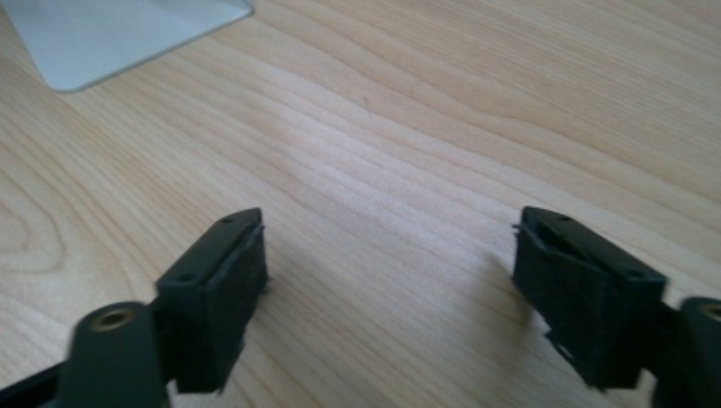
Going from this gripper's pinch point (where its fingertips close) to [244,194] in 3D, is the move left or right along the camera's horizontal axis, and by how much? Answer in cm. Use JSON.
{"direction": "left", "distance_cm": 4.6}

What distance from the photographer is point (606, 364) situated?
0.063m

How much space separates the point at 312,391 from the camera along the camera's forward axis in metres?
0.092

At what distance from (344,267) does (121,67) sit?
0.122 metres

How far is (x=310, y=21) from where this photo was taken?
161mm

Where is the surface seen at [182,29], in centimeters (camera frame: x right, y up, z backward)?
(-7.6, 7.4, -15.7)

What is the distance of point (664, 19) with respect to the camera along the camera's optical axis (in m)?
0.165

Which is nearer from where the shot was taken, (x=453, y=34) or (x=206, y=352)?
(x=206, y=352)

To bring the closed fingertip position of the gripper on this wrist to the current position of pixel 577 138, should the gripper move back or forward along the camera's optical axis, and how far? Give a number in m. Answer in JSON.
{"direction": "forward", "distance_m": 0.019}

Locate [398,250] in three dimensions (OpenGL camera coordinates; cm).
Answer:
(1.2, -1.4, -11.0)

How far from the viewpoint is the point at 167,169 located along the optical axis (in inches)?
4.84

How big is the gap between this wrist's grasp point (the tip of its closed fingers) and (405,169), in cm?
2.3

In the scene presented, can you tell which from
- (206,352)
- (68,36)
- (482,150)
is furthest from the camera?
(68,36)

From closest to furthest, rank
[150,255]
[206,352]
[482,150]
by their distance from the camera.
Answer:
[206,352]
[150,255]
[482,150]

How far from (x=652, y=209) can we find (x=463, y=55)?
88mm

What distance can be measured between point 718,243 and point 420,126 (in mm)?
99

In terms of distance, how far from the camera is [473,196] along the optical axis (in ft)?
0.393

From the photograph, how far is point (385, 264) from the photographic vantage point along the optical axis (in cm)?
10.8

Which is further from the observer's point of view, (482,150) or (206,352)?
(482,150)

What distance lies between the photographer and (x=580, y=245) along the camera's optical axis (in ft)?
0.227

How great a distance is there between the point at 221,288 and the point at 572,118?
0.440 feet

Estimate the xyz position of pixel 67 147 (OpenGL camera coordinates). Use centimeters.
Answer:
(-10.1, 2.0, -12.7)

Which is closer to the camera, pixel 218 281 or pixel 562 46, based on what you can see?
pixel 218 281

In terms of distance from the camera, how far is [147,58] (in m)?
0.149

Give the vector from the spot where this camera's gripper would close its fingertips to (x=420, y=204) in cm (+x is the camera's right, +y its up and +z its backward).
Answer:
(1.1, 0.6, -0.6)

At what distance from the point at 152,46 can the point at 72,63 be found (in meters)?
0.031

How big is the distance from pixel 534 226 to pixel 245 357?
78 millimetres
